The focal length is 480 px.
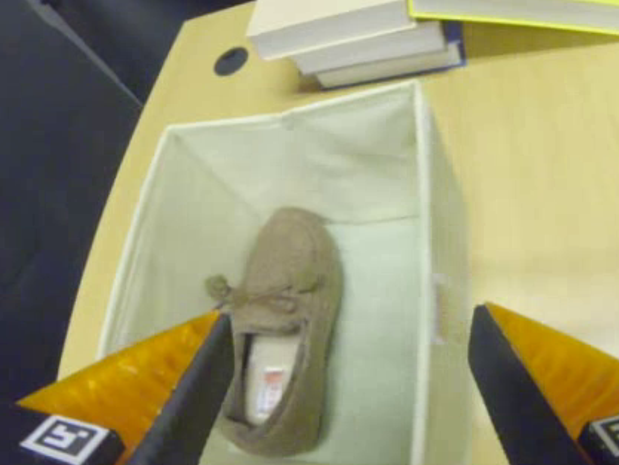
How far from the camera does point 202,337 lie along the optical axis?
5.55 inches

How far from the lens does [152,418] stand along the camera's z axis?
99mm

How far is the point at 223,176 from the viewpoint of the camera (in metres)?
0.37

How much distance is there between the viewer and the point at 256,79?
563 millimetres

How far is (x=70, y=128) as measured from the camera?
86.6cm

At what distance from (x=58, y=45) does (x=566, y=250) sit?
948 mm

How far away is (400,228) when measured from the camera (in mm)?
400

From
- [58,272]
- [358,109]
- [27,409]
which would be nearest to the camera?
[27,409]

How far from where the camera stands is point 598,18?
35.3 cm

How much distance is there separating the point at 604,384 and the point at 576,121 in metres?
0.36

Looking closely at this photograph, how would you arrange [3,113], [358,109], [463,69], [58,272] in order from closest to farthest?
[358,109] < [463,69] < [3,113] < [58,272]

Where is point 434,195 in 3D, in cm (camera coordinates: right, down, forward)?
(6.5, -2.1, 24.4)

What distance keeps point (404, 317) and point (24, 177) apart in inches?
30.85

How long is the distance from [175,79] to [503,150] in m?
0.47

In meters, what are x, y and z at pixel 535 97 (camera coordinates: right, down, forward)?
(0.215, -0.138, 0.400)

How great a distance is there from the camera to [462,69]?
0.45 meters

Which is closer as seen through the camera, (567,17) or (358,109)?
(358,109)

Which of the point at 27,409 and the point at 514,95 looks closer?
the point at 27,409

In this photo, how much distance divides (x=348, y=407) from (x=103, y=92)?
2.871ft

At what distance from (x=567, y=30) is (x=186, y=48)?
54.6cm

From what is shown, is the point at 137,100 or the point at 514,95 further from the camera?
the point at 137,100

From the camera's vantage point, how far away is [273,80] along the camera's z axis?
0.55 meters

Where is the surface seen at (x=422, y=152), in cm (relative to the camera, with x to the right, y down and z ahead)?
(5.8, -4.6, 23.8)
